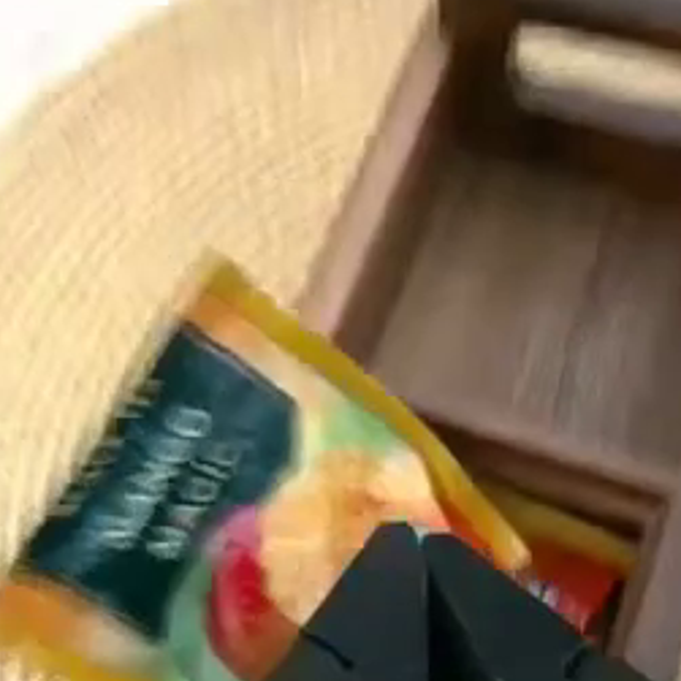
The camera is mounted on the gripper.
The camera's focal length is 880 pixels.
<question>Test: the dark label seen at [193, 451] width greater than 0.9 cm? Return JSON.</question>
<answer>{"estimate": true}</answer>
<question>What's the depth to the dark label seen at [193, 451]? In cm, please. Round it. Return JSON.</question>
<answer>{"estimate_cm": 13}</answer>
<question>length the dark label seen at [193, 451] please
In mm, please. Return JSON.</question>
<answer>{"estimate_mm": 41}</answer>
